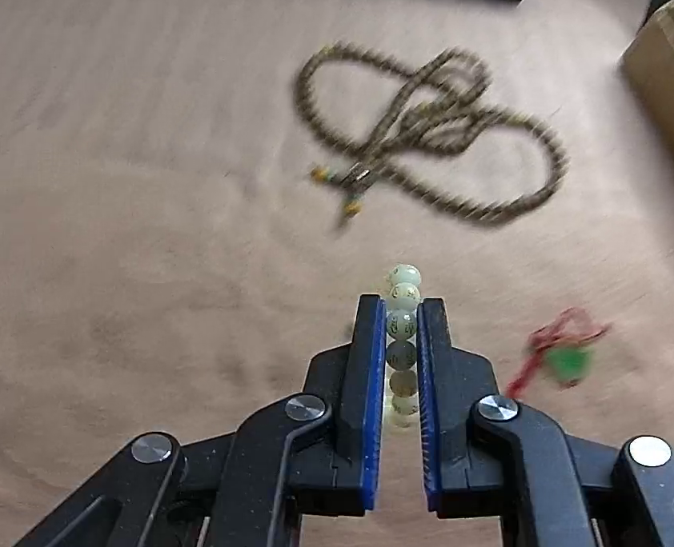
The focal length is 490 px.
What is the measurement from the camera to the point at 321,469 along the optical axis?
0.231 ft

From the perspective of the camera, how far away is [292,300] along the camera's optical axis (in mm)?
226

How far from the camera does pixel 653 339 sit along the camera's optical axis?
0.230 meters

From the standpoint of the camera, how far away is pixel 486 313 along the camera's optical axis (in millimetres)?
230

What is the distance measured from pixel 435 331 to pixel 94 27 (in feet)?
0.983

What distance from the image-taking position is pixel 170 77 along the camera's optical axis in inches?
10.25

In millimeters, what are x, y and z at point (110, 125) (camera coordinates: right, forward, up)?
(-129, 246, 77)

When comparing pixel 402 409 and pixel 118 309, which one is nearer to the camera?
pixel 402 409

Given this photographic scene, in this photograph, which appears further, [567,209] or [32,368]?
[567,209]

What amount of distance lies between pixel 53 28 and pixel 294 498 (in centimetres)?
33.4

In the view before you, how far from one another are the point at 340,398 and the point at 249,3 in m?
0.290

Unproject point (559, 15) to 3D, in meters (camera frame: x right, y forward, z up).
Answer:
(0.172, 0.318, 0.198)

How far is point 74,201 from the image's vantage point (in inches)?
9.04

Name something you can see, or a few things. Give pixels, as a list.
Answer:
- pale green bead bracelet (402, 289)

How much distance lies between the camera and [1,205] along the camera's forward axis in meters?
0.223

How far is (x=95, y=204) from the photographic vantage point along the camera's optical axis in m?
0.231

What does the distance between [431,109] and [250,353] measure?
0.543ft
